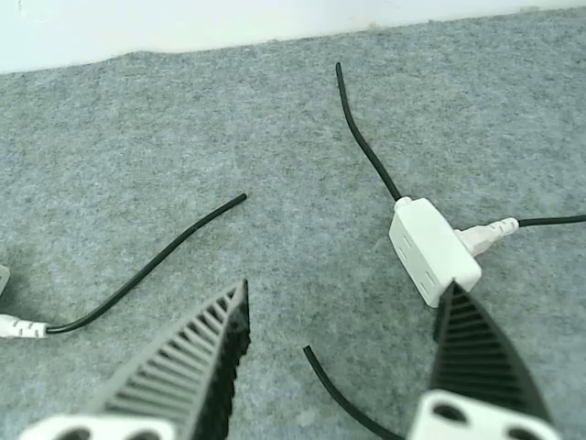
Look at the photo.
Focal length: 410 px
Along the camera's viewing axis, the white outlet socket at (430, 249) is 19.3 centimetres out.
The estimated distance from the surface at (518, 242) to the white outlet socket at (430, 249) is 6.4 centimetres.
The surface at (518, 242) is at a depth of 22.2 centimetres.
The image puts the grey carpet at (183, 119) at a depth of 28.5 centimetres.
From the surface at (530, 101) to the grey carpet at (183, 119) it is 23.2 centimetres.
